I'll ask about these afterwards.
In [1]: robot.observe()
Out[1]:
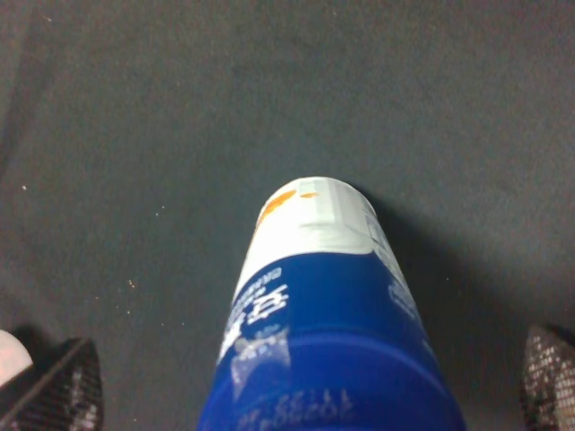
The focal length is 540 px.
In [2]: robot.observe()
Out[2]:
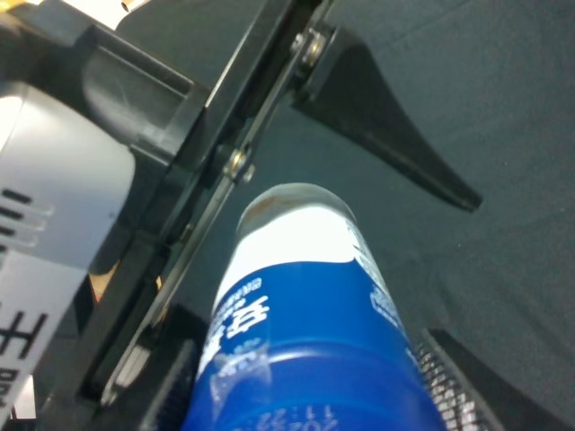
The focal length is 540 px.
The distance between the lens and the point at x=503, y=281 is 400 mm.
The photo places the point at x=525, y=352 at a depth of 379 mm.
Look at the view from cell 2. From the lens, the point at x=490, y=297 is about 400 mm away.
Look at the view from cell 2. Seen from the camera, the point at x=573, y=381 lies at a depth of 362 mm.
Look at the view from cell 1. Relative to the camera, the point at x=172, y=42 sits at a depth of 214 mm.
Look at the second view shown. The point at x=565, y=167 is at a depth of 407 mm.
